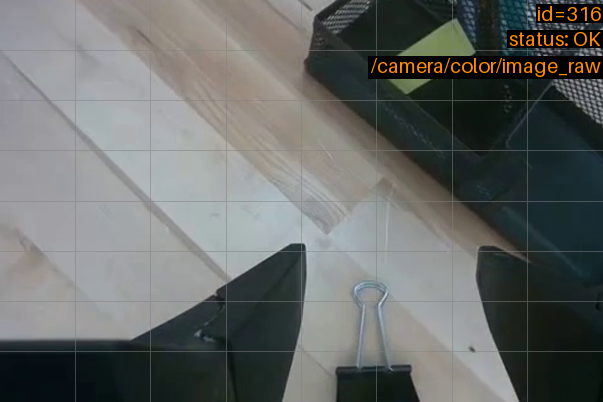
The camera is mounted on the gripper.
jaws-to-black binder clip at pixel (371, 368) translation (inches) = left: 0, then down: 3, then forward: 2
